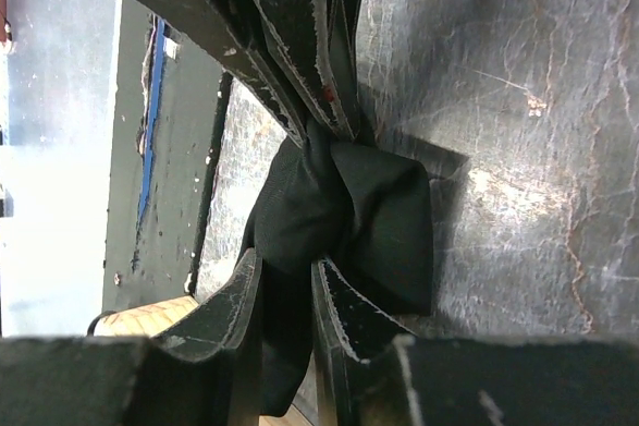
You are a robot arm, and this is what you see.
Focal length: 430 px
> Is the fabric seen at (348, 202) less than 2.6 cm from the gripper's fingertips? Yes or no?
no
